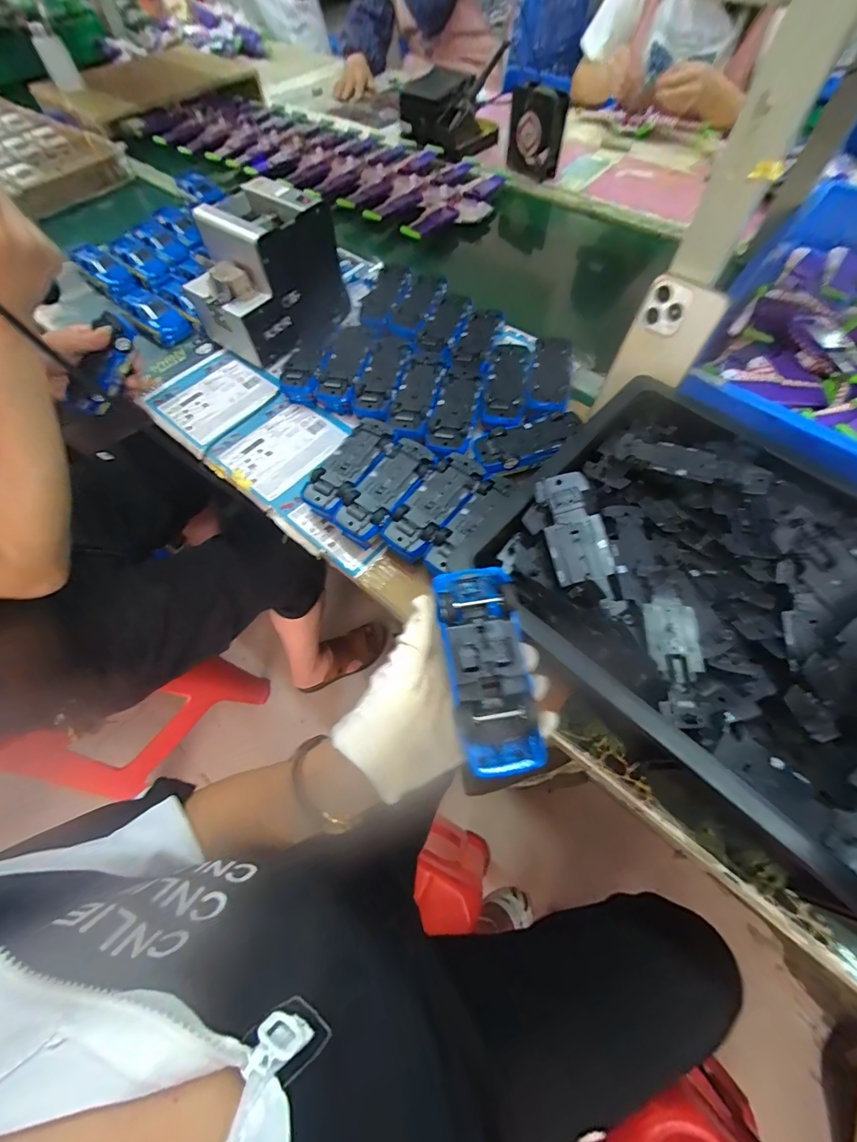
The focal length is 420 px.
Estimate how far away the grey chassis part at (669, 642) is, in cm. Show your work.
Endpoints: (666, 595), (681, 689)
True size ~ 7.6 cm
Size in the image = sqrt((681 - 666)**2 + (689 - 595)**2) = 95 px
Depth = focal length * true size / size in the image = 420 * 7.6 / 95 = 33.6 cm
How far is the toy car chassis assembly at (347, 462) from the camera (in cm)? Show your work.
Endpoints: (381, 424), (311, 507)
True size ~ 12.5 cm
Size in the image = sqrt((381 - 311)**2 + (507 - 424)**2) = 109 px
Depth = focal length * true size / size in the image = 420 * 12.5 / 109 = 48.2 cm
